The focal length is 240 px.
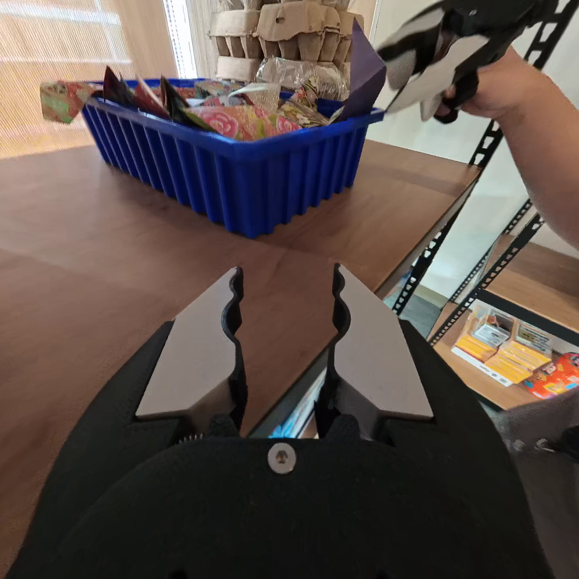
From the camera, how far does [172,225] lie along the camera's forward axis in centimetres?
29.0

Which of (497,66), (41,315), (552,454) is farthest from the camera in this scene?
(497,66)

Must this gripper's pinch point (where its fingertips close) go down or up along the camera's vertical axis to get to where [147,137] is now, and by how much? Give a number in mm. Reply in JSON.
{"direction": "up", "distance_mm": 164}

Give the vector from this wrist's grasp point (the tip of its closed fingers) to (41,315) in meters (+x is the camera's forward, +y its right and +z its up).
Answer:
(0.036, -0.192, -0.035)

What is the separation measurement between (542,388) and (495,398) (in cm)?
22.8

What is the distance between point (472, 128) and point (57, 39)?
63.71 inches

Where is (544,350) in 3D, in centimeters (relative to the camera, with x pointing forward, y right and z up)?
(117.9, 123.8, -29.7)

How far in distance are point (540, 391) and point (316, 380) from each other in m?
1.724

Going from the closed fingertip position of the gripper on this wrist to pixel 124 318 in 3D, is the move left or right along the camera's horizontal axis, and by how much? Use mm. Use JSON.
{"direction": "left", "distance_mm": 129}

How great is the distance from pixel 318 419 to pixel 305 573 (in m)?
0.148

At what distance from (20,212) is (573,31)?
177.8cm

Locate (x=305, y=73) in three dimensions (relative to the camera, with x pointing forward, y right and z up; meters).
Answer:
(0.430, 0.027, 0.382)

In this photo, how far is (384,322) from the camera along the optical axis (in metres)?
0.091

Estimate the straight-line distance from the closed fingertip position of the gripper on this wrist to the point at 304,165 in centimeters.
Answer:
17.5

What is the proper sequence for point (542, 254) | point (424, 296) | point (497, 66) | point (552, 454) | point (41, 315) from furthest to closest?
point (424, 296)
point (542, 254)
point (497, 66)
point (552, 454)
point (41, 315)

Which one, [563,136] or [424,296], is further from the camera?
[424,296]

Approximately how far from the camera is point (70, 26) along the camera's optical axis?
0.395 m

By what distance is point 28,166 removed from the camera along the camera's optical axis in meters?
0.391

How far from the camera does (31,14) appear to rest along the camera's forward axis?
0.363 meters

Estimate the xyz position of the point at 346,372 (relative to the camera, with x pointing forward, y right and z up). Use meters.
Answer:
(0.072, 0.017, -0.025)

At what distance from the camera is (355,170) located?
0.381 meters

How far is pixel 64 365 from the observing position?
16.1 cm

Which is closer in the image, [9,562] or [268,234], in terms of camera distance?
[9,562]

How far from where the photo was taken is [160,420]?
61 mm

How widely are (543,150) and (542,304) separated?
1014mm

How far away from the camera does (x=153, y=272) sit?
9.07 inches
